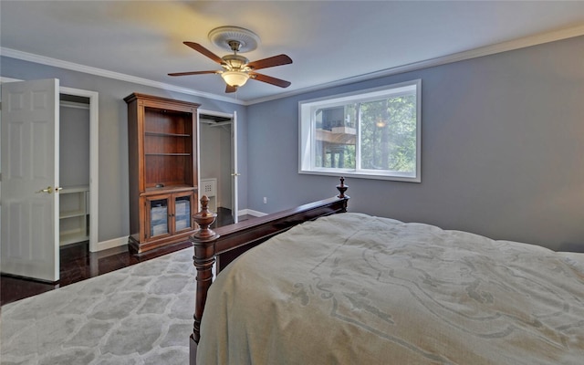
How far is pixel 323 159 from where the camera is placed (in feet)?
14.9

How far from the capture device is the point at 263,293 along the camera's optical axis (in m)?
1.06

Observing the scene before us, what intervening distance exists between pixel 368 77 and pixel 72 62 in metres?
3.75

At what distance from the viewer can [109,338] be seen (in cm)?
185

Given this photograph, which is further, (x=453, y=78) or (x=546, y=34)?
(x=453, y=78)

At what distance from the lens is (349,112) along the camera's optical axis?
413cm

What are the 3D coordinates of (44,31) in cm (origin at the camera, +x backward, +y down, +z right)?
(-243, -139, -228)

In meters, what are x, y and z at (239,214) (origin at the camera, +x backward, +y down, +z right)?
(-5.42, 0.67, -1.08)

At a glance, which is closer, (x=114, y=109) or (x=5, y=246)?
(x=5, y=246)

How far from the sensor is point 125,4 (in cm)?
199

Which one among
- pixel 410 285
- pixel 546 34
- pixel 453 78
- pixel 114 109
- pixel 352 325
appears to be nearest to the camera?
pixel 352 325

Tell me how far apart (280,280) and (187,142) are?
3.76 meters

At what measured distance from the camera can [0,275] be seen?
2.79 m

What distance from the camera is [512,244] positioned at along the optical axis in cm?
161

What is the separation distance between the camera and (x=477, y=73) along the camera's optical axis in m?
2.88

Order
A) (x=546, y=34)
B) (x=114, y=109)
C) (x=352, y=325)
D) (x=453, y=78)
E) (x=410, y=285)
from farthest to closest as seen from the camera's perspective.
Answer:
1. (x=114, y=109)
2. (x=453, y=78)
3. (x=546, y=34)
4. (x=410, y=285)
5. (x=352, y=325)

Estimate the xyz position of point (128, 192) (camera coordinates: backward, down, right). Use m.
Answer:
(-3.82, 0.14, -2.37)

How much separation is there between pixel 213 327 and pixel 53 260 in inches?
103

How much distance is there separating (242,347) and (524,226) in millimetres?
3099

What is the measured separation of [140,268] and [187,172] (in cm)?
178

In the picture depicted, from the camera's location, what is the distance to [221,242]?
55.5 inches

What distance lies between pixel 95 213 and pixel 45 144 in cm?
111

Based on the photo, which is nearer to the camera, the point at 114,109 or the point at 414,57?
the point at 414,57
